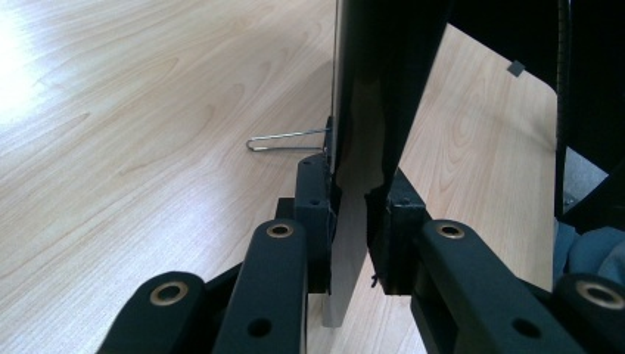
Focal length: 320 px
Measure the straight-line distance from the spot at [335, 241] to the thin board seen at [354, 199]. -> about 0.020 m
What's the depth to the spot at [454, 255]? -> about 0.065 m
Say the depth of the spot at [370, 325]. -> about 0.226 m
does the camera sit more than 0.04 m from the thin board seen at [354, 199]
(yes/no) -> yes
